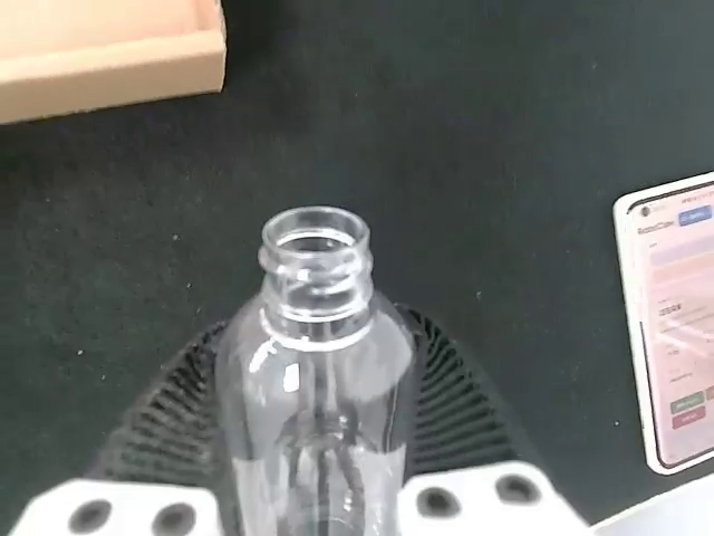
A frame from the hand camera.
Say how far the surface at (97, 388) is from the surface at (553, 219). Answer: 22.8 centimeters
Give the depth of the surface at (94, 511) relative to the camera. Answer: 7.5 centimeters
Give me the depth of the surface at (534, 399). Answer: 26.7 centimeters
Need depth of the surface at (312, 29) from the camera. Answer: 22.1 centimeters
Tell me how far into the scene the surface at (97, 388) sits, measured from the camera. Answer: 21.8 centimeters
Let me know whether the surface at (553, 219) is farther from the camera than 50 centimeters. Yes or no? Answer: no
